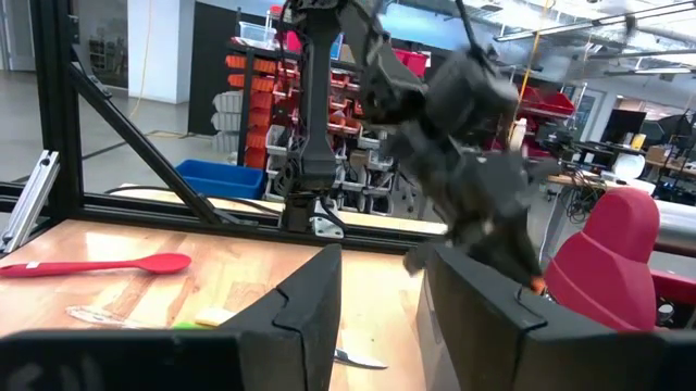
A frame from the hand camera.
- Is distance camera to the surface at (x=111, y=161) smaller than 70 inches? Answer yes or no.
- No.
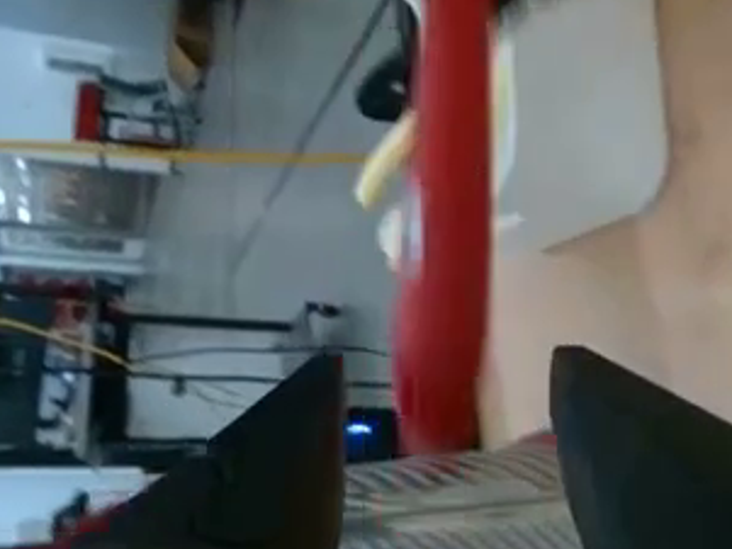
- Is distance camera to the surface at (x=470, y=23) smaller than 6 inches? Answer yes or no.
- Yes.
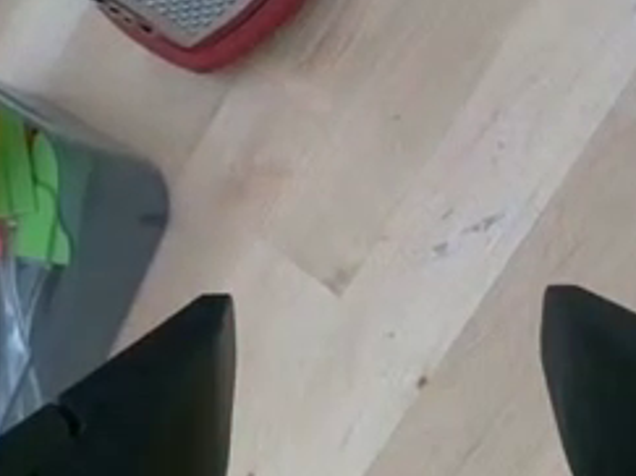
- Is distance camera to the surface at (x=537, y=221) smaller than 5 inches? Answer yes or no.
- No.
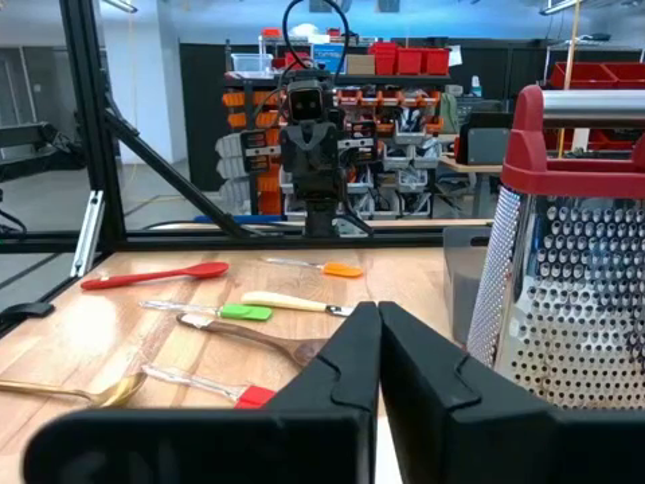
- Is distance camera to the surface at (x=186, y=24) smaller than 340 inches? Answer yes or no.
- Yes.
